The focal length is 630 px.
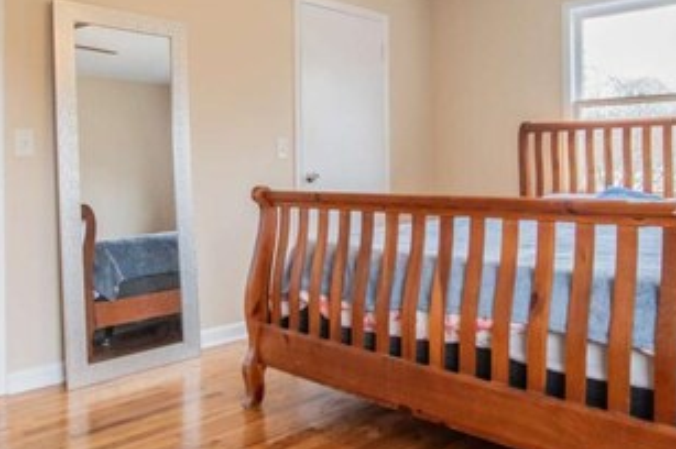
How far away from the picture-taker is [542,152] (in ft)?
13.6

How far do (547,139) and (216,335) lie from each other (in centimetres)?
246

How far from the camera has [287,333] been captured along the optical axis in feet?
8.59

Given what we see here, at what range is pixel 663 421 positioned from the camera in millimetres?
1586

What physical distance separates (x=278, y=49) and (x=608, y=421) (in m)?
2.96

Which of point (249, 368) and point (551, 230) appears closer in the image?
point (551, 230)

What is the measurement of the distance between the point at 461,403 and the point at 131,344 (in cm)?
194

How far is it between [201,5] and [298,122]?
929 mm

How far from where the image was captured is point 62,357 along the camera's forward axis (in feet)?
10.3

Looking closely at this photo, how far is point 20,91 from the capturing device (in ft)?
9.64

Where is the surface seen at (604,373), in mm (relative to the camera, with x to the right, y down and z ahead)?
(736, 403, 1725)

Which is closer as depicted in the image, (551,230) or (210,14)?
(551,230)

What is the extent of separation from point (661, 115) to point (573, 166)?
60 cm

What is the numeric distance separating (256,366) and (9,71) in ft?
5.66

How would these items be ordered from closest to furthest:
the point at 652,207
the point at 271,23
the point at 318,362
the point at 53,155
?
the point at 652,207
the point at 318,362
the point at 53,155
the point at 271,23

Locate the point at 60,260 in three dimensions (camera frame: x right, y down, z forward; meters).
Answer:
(-1.30, 0.16, 3.10)

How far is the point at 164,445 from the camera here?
241 cm

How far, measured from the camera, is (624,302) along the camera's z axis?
162 centimetres

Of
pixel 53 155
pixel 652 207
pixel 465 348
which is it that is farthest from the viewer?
pixel 53 155

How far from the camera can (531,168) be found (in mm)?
4191

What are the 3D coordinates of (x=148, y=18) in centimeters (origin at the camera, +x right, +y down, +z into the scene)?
(-99, -109, 331)

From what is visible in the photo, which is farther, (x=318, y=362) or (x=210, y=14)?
(x=210, y=14)

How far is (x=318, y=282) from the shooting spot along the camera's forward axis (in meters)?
2.51
